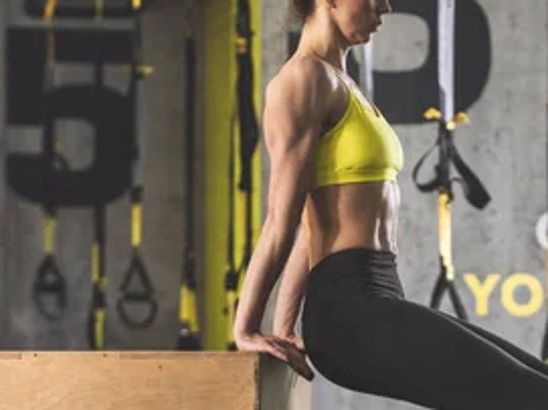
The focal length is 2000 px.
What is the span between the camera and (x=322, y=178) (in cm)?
399

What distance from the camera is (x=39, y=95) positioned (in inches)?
576

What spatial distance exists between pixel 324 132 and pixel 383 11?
29cm

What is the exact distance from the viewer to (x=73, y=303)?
48.8ft

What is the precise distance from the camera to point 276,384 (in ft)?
14.1

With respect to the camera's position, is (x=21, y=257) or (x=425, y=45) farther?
(x=21, y=257)

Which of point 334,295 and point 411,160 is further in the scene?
point 411,160

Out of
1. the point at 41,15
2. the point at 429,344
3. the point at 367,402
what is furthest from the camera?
the point at 41,15

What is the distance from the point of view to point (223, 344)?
1460 cm

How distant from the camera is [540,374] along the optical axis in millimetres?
3872

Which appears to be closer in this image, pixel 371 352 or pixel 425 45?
pixel 371 352

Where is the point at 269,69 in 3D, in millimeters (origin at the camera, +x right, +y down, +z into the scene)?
(-15, -502, 7447)

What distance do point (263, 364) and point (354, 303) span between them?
1.15 ft

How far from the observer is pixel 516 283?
7634 mm

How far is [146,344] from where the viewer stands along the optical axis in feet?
50.0

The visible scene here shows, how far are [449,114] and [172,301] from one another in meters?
9.14

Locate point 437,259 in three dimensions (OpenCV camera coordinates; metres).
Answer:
(0.62, 0.21, 7.62)

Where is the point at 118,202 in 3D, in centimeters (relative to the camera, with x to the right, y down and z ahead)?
(-117, -1, 1517)

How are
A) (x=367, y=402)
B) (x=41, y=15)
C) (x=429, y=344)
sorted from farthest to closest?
1. (x=41, y=15)
2. (x=367, y=402)
3. (x=429, y=344)

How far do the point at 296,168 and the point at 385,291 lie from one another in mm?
300

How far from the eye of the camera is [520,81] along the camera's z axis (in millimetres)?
7688

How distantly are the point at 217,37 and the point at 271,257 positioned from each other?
11.4 metres

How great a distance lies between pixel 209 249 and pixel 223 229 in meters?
0.37
